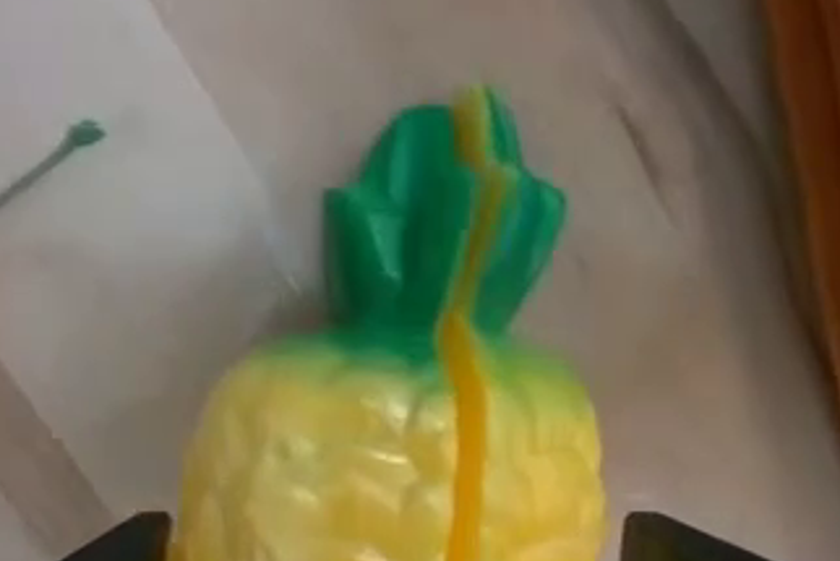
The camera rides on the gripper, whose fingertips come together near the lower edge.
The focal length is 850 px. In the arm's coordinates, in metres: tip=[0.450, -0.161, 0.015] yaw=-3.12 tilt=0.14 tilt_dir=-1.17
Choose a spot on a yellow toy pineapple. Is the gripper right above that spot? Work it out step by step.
Yellow toy pineapple: at (387, 538)
Where the gripper would land: (426, 551)
Error right in the picture ≈ -0.005 m
Error up in the picture ≈ 0.012 m
Picture right, in the arm's axes = (cos(yaw), sin(yaw)) = (cos(-3.12), sin(-3.12)) = (-1.000, -0.022)
Picture up, in the arm's axes = (-sin(yaw), cos(yaw)) = (0.022, -1.000)
Move = error right * picture right + error up * picture up = -0.005 * (-1.000, -0.022) + 0.012 * (0.022, -1.000) = (0.005, -0.012) m
New position = tip + move = (0.450, -0.161) + (0.005, -0.012) = (0.455, -0.173) m
Length of the move = sqrt(0.005^2 + (-0.012)^2) = 0.013 m
Lined up (within 0.02 m)? 0.013 < 0.02, so yes
